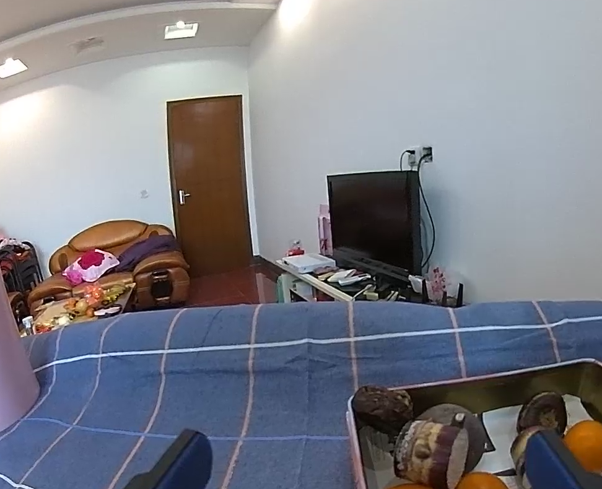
distance from camera to the surface at (164, 343), in cm?
Answer: Around 34.7cm
From this vantage point, how far off is the blue checked worktop at (253, 397), in cm?
Answer: Around 29.6cm
Tell me which of the surface at (419, 375) and the surface at (571, 198) is more distant from the lens.
Answer: The surface at (571, 198)
When you look at this picture and think about how far things are from the camera, which would you say is nearer, the surface at (218, 49) or the surface at (326, 65)?
Answer: The surface at (326, 65)
Do you think the surface at (355, 57) or the surface at (466, 37) is closer to the camera?
Answer: The surface at (466, 37)
Please give distance of the blue checked worktop at (253, 397) from the surface at (466, 37). I need it in cm.
Answer: Around 155.5cm
